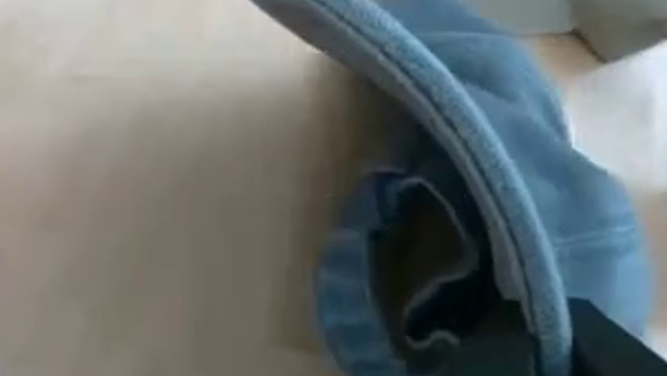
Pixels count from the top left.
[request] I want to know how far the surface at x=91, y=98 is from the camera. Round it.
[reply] 0.20 metres
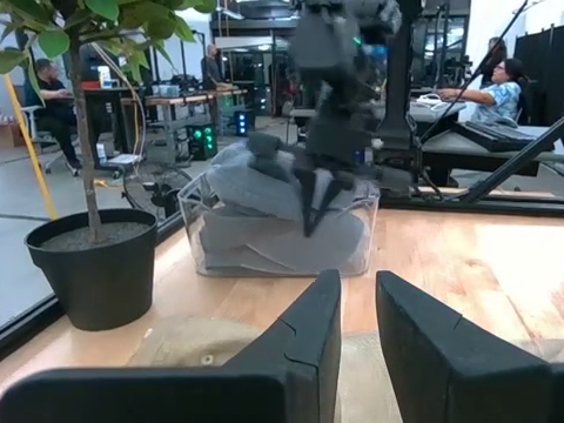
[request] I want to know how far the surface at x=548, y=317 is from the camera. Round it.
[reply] 0.38 metres
